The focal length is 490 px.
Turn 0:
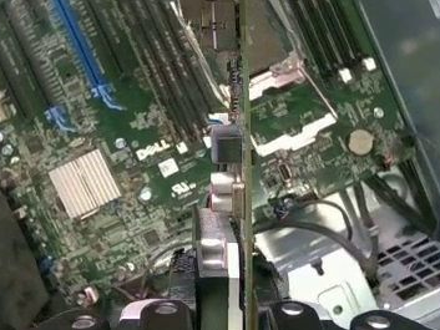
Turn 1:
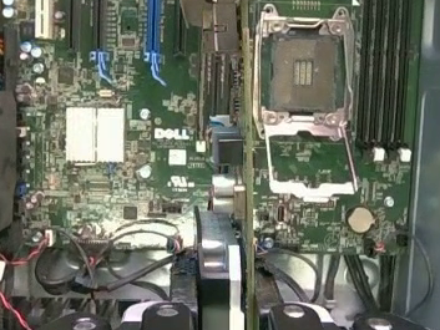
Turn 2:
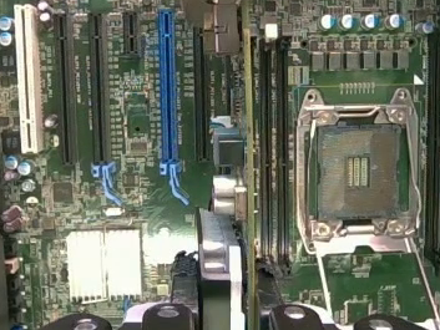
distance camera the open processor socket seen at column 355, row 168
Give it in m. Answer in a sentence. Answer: It's roughly 0.308 metres from the lens.
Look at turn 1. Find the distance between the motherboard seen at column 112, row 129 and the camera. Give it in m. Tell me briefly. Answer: 0.368 metres or so.
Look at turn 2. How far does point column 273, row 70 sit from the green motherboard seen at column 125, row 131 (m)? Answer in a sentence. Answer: It comes to 0.097 metres.
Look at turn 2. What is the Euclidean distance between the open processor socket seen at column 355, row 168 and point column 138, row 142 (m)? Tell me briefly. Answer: Roughly 0.134 metres.
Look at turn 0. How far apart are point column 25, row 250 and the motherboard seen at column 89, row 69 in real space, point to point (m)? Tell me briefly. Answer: Roughly 0.141 metres.
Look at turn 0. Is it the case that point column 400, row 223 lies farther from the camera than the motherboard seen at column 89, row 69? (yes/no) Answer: yes
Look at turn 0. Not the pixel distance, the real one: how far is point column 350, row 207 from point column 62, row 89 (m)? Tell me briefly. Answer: approx 0.251 metres
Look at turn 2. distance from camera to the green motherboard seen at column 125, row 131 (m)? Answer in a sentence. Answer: It's 0.296 metres away.
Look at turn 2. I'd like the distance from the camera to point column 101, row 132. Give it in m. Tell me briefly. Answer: Looks like 0.290 metres.
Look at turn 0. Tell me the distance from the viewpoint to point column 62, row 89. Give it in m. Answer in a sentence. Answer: I'd estimate 0.372 metres.
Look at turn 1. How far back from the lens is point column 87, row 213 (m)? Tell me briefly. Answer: Estimated at 0.385 metres.
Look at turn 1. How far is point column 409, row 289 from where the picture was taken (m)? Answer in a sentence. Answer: It's 0.399 metres away.
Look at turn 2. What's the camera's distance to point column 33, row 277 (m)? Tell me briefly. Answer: Close to 0.307 metres.
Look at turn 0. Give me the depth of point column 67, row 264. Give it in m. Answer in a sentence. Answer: I'd estimate 0.391 metres.
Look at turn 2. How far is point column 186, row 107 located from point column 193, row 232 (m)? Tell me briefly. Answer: Just about 0.080 metres.
